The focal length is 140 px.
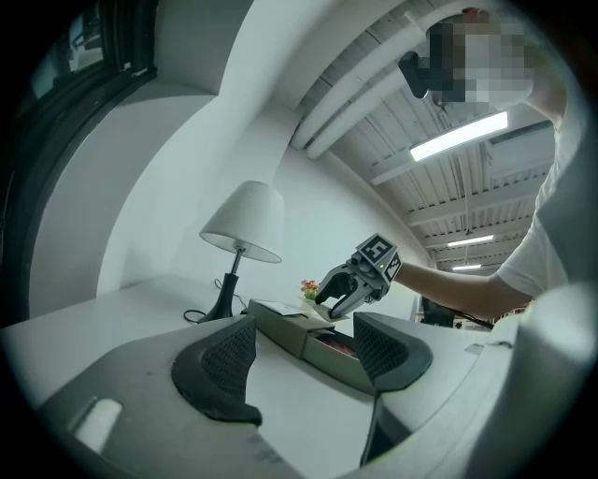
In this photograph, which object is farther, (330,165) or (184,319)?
(330,165)

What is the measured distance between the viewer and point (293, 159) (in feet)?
5.016

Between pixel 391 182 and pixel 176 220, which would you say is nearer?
pixel 176 220

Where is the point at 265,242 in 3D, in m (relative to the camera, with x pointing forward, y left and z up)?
(0.281, 0.076, -0.004)

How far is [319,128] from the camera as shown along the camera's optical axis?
1315mm

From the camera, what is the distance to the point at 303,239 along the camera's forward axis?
1454 mm

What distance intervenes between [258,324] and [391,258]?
1.213 ft

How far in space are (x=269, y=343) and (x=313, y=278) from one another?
1.212 m

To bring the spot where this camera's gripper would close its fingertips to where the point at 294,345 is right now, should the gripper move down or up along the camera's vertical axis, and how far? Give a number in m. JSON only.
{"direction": "down", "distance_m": 0.164}

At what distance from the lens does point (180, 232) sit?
2.173 feet

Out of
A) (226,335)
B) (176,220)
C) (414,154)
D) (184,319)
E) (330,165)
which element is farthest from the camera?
(330,165)

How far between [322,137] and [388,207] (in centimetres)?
189.7

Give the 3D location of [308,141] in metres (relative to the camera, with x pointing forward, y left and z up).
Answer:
(1.637, -0.076, 1.313)

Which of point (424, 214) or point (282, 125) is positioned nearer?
point (282, 125)

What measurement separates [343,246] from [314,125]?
57.05 inches

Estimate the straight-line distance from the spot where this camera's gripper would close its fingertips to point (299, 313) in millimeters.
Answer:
315

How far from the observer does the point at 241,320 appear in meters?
0.078

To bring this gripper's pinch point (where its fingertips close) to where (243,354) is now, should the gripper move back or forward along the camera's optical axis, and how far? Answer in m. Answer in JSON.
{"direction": "back", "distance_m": 0.041}

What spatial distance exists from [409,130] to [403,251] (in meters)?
2.365

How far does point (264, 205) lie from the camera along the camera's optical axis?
0.311 metres

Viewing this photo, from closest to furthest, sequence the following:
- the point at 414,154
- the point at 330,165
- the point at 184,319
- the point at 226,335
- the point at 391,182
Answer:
the point at 226,335
the point at 184,319
the point at 414,154
the point at 330,165
the point at 391,182

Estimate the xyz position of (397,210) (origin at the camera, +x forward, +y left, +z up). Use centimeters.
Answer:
(270.0, -205.6, 67.6)

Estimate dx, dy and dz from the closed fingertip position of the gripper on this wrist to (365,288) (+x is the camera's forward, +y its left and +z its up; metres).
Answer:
(0.149, -0.117, -0.041)

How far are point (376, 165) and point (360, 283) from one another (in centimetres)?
260.3

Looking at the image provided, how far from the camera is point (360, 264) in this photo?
290 mm

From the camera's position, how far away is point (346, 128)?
120.6cm

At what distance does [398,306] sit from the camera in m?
2.578
